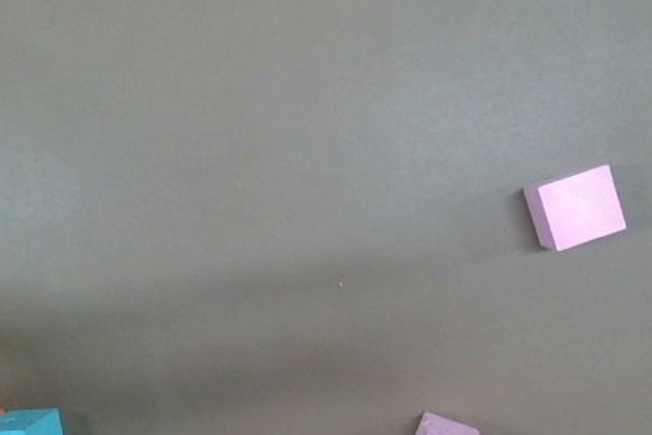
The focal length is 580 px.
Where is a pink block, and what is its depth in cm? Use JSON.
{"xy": [576, 209], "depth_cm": 49.4}
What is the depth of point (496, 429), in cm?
59.4
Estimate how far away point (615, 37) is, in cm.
52.6
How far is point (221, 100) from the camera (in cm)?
55.4
